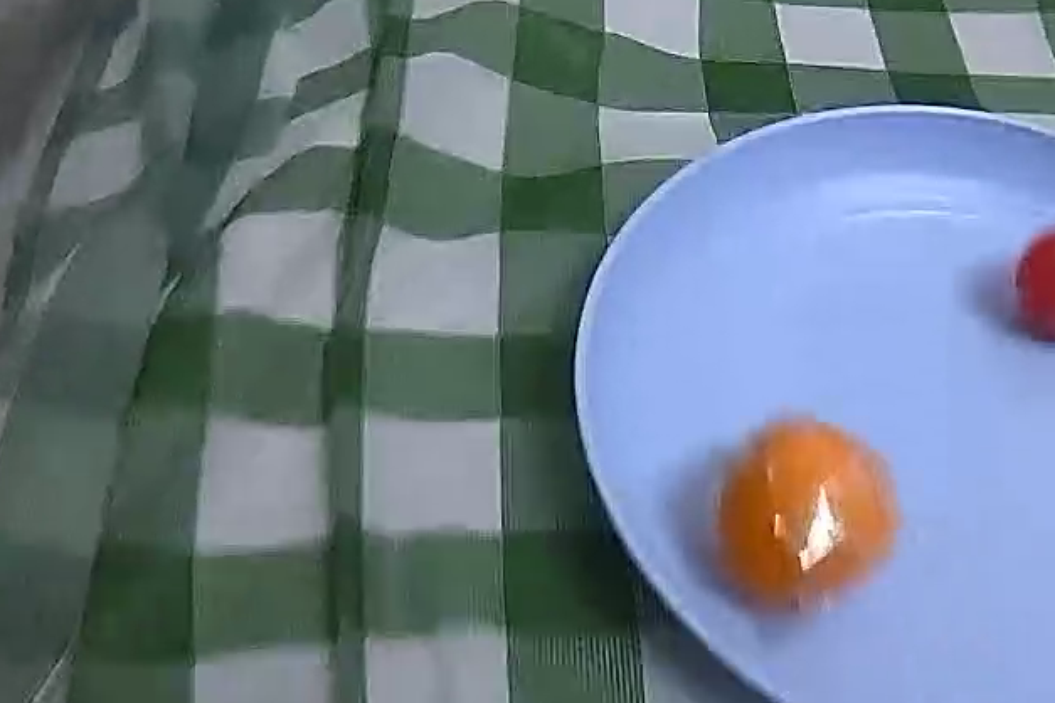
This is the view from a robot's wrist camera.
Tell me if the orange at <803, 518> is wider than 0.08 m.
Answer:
No.
